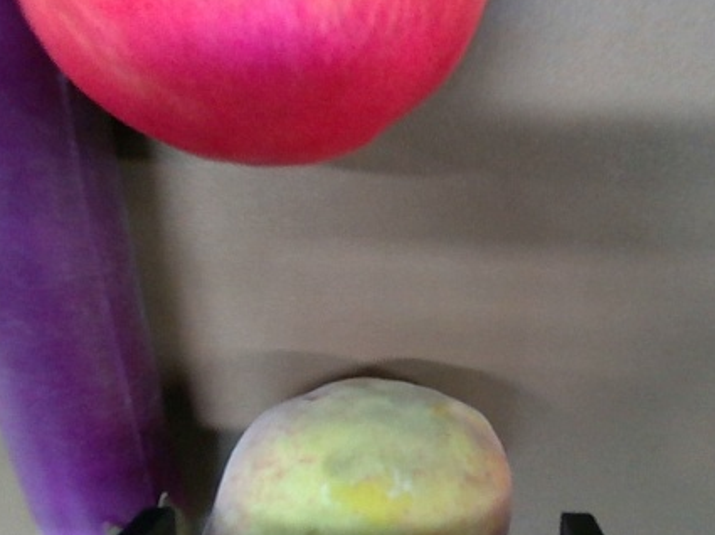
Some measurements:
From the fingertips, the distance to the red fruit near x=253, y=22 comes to 125mm.
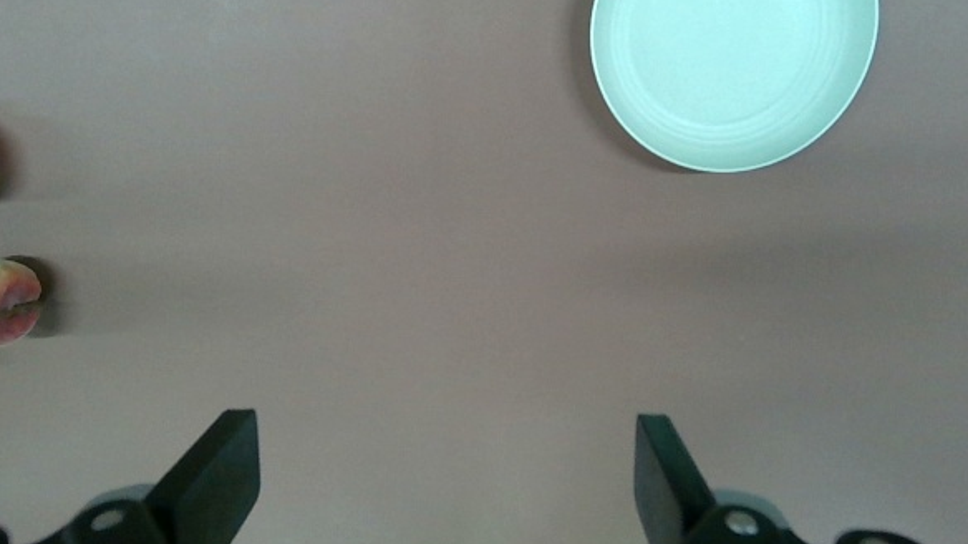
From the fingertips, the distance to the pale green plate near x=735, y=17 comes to 449mm.
